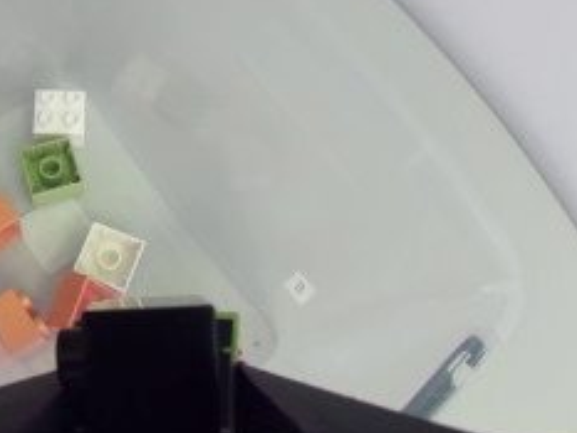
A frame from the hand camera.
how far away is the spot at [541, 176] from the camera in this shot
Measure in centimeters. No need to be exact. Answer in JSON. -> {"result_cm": 50}
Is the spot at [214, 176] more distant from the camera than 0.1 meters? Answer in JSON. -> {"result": true}
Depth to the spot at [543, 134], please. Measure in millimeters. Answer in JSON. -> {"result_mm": 479}
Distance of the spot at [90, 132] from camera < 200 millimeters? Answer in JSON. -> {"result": false}
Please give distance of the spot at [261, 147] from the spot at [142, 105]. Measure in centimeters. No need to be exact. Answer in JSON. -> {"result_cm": 9}
